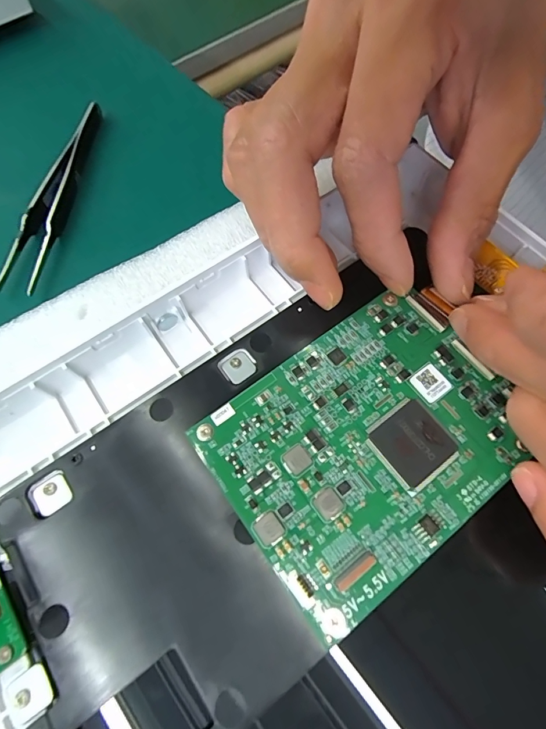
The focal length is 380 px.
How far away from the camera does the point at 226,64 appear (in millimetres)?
313

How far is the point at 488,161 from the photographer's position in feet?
0.392

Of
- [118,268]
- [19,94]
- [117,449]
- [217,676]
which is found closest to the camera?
[217,676]

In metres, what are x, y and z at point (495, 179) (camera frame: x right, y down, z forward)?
(0.073, -0.060, 0.121)

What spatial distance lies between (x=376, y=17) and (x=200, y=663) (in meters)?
0.172

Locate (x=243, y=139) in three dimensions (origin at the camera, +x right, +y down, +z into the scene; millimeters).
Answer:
(-9, -70, 117)

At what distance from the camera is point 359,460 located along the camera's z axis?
0.115 m

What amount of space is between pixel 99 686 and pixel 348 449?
8.9cm

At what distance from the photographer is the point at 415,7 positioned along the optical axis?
89 millimetres

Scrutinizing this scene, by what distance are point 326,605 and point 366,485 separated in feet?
0.108

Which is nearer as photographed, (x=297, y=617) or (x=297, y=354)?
(x=297, y=617)

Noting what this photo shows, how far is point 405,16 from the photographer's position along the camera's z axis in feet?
0.295

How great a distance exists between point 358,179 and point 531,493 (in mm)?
96

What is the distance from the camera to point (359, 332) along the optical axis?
0.429 ft

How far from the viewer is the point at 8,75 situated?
252 mm

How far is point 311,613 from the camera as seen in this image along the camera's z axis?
0.332 ft

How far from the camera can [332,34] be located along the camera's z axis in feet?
0.338

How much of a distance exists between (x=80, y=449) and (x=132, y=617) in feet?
0.167

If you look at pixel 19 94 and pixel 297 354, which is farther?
pixel 19 94

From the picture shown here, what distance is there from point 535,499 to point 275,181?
110 mm

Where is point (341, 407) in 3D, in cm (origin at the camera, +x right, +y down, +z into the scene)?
(2.2, 1.4, 12.1)

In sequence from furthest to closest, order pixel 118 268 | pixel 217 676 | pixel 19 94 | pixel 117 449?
pixel 19 94 → pixel 118 268 → pixel 117 449 → pixel 217 676

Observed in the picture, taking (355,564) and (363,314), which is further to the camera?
(363,314)
